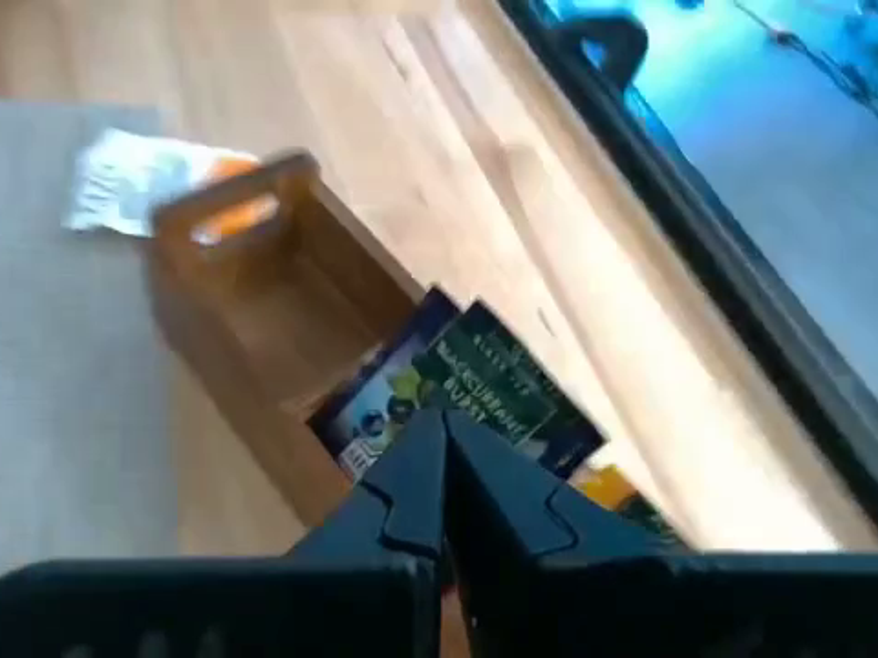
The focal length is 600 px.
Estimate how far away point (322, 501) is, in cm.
19.1
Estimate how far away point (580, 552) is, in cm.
5.7
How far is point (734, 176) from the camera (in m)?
1.964
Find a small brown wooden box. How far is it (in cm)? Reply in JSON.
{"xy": [278, 302], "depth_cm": 26.6}
